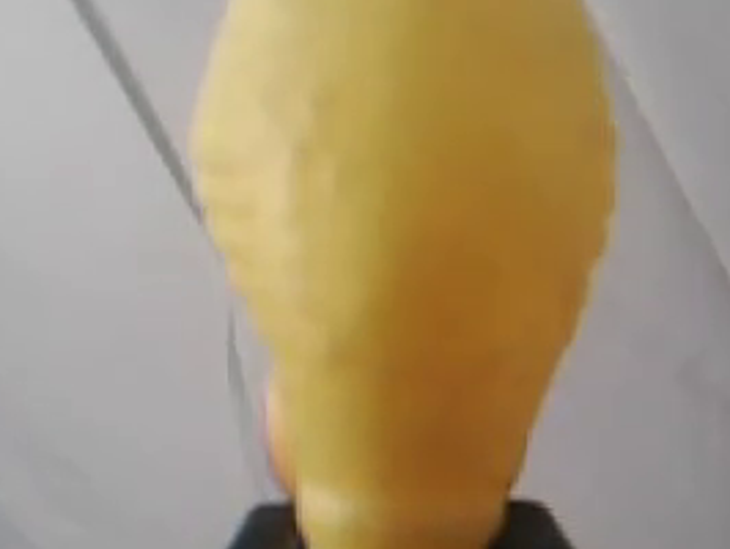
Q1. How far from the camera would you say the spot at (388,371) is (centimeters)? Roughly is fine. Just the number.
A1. 10

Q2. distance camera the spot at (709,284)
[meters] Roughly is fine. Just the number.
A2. 0.39

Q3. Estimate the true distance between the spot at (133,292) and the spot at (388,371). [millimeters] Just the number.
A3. 383

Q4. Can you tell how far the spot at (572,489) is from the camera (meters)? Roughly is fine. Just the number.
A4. 0.46

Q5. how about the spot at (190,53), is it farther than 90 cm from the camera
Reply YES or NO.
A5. NO

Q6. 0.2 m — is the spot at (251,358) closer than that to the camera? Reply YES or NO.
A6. NO

